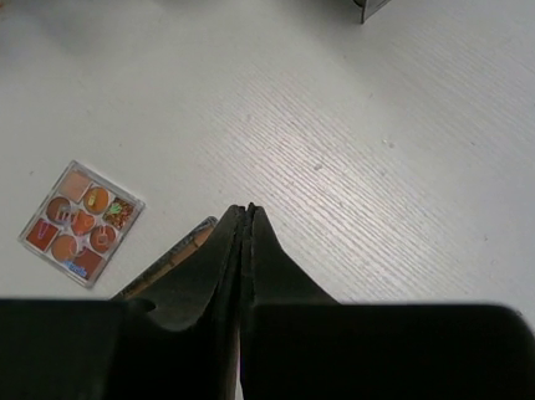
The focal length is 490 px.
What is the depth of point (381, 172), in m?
0.353
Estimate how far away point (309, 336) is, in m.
0.032
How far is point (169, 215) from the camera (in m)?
0.356
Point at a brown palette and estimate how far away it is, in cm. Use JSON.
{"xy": [86, 215], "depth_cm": 35.6}
